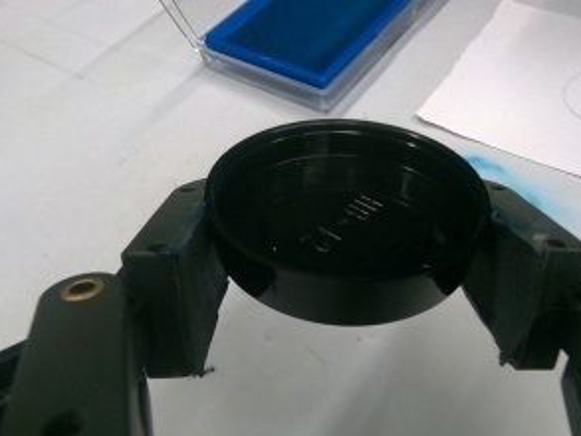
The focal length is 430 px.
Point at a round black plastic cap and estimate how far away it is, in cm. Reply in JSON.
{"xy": [348, 220], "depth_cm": 9.1}
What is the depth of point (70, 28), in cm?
29.2
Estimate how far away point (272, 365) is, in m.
0.15
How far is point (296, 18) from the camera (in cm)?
23.4
